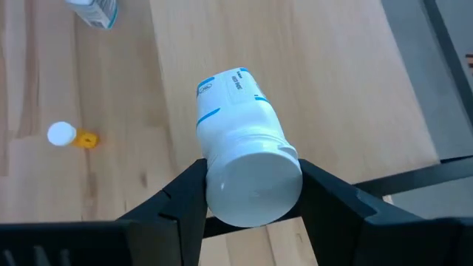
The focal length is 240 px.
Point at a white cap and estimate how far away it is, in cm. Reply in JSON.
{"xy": [61, 132], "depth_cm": 26.2}
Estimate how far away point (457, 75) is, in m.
1.267
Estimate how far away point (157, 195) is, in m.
0.072
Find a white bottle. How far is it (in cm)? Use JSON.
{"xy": [255, 173], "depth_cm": 8.9}
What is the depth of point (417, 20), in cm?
132.4
